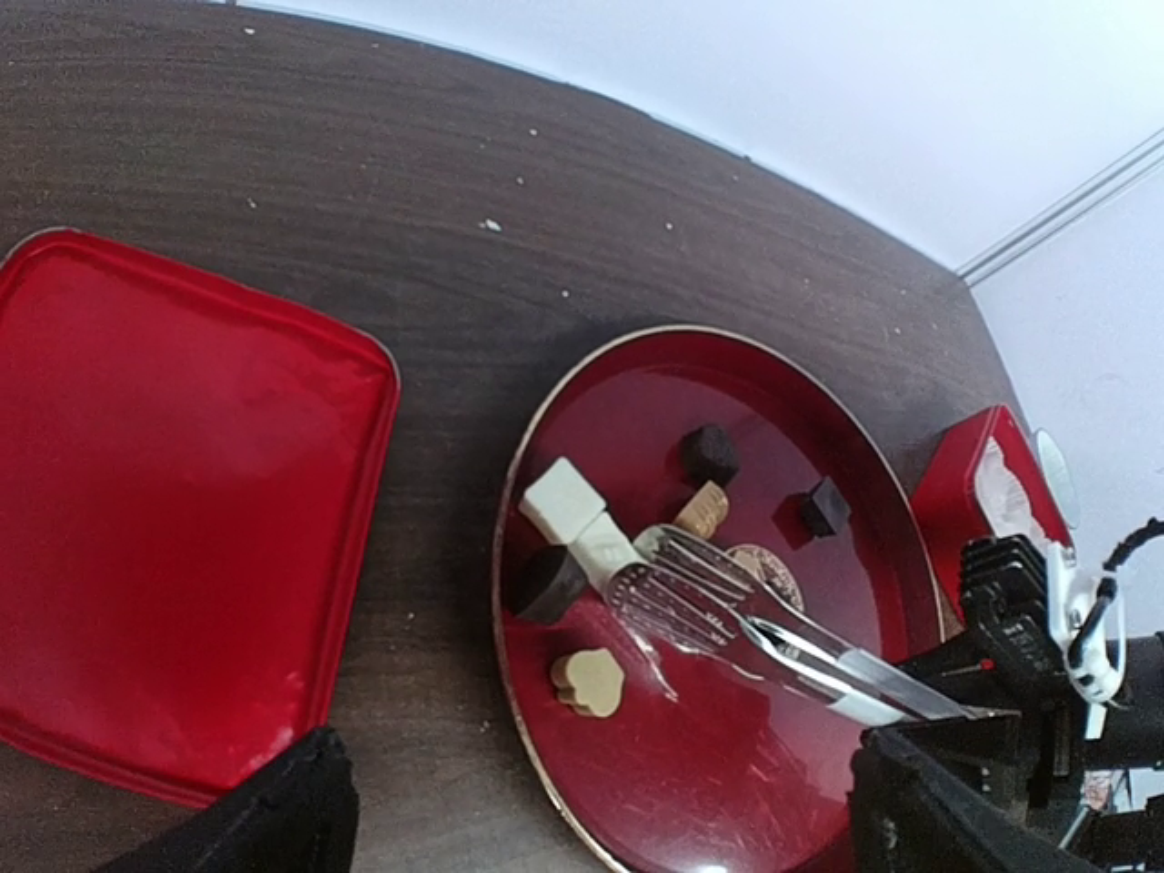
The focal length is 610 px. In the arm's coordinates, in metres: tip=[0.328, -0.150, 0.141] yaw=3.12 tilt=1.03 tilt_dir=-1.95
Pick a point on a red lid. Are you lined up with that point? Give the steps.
Red lid: pixel (195, 428)
Going straight down, the gripper lands at: (416, 757)
Offset right in the image ≈ -0.102 m
Offset up in the image ≈ 0.102 m
Image right, in the arm's axes = (cos(yaw), sin(yaw)) = (cos(3.12), sin(3.12)) = (-1.000, 0.022)
Image up, in the arm's axes = (-sin(yaw), cos(yaw)) = (-0.022, -1.000)
Move = offset right · image right + offset up · image up = -0.102 · (-1.000, 0.022) + 0.102 · (-0.022, -1.000) = (0.100, -0.104) m
Goal = tip + move = (0.328, -0.150) + (0.100, -0.104) = (0.428, -0.254) m
Distance to move = √(0.100² + (-0.104)²) = 0.144 m
Lined up (within 0.02 m)? 0.144 ≥ 0.02, so no
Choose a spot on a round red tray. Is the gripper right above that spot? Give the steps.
Round red tray: pixel (717, 772)
Going straight down, the gripper lands at: (416, 757)
Offset right in the image ≈ 0.136 m
Offset up in the image ≈ -0.003 m
Image right, in the arm's axes = (cos(yaw), sin(yaw)) = (cos(3.12), sin(3.12)) = (-1.000, 0.022)
Image up, in the arm's axes = (-sin(yaw), cos(yaw)) = (-0.022, -1.000)
Move = offset right · image right + offset up · image up = 0.136 · (-1.000, 0.022) + (-0.003) · (-0.022, -1.000) = (-0.136, 0.006) m
Goal = tip + move = (0.328, -0.150) + (-0.136, 0.006) = (0.192, -0.144) m
Distance to move = √((-0.136)² + 0.006²) = 0.136 m
Lined up (within 0.02 m)? 0.136 ≥ 0.02, so no
